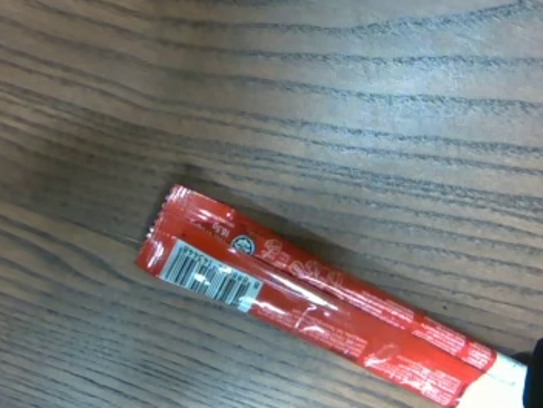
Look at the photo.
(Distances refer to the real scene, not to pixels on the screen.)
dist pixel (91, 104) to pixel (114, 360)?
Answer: 9.4 centimetres
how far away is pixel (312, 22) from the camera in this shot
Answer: 16.3 centimetres
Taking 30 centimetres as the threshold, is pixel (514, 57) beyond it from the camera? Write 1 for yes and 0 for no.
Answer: 0
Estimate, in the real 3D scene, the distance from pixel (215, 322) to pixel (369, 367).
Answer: 5.7 centimetres
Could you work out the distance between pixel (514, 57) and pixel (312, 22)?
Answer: 6.8 centimetres
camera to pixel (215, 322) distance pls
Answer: 18.4 centimetres
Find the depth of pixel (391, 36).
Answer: 16.5 centimetres
